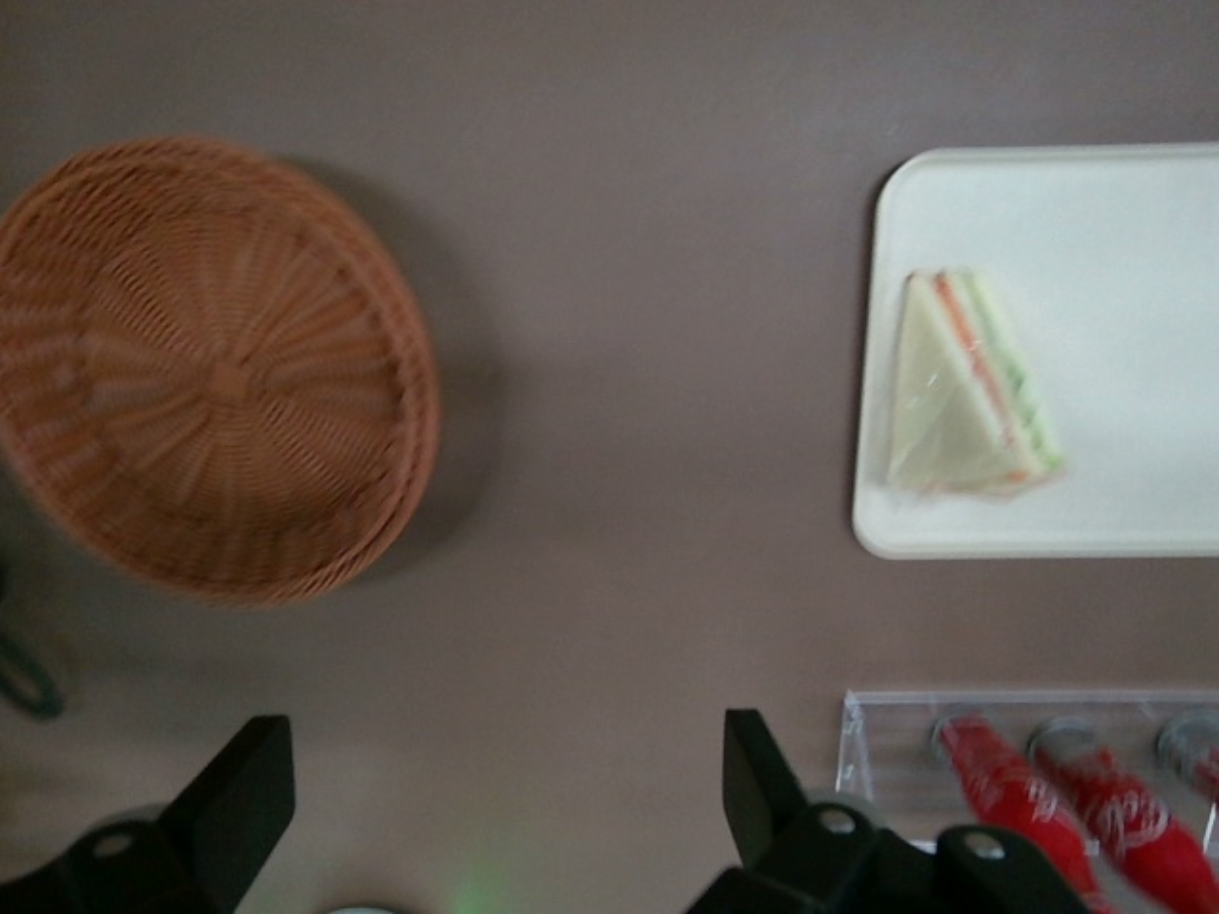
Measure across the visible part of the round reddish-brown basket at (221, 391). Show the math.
Physical size ≈ 29.1 cm
Edge pixels: (219, 141), (219, 598)
Size in pixels = 598 - 141 = 457 px
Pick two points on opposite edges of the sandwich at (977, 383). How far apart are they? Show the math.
Physical size ≈ 14.4 cm
Edge pixels: (974, 490), (981, 277)
Size in pixels = √((981 - 974)² + (490 - 277)²) = 213 px
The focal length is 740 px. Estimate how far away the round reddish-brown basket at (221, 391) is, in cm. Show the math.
Depth = focal length × physical size / size in pixels = 740 × 29.1 / 457 = 47.1 cm
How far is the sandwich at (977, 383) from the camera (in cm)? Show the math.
Depth = focal length × physical size / size in pixels = 740 × 14.4 / 213 = 50.0 cm
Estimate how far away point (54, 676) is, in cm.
58.9
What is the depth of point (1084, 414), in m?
0.496
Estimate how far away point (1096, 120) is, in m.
0.446
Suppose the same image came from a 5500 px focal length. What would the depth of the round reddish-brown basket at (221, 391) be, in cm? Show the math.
Depth = focal length × physical size / size in pixels = 5500 × 29.1 / 457 = 350.2 cm
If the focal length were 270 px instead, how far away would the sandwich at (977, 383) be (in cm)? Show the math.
Depth = focal length × physical size / size in pixels = 270 × 14.4 / 213 = 18.3 cm
